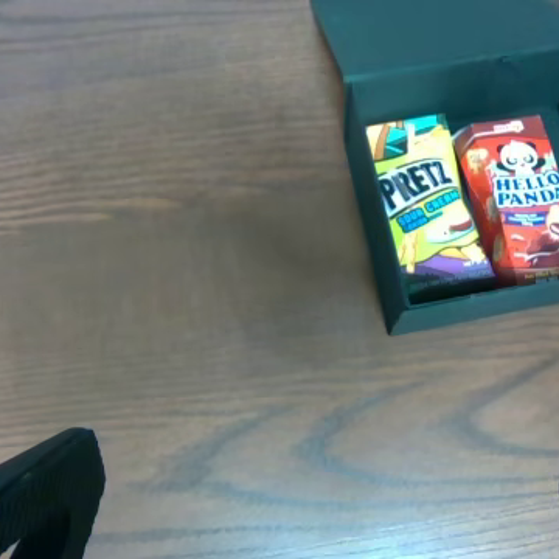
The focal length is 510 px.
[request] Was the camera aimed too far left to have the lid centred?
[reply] yes
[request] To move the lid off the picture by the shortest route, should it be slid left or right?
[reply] right
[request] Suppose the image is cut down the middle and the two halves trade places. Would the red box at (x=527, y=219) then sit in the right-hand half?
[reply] no
